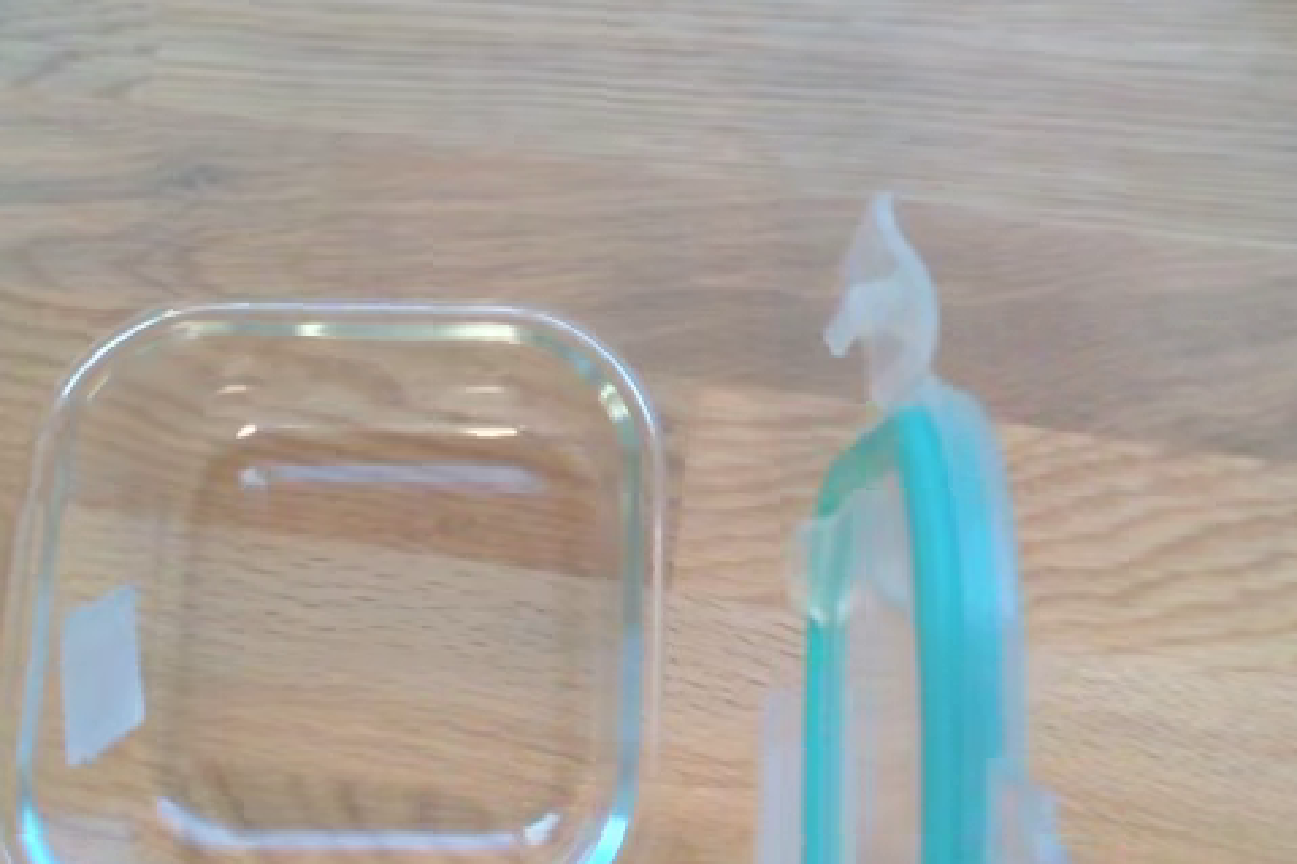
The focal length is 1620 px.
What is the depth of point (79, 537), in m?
0.379
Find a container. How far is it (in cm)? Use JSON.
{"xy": [339, 610], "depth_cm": 37.3}
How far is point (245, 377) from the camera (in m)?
0.389
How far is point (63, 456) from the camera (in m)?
0.385
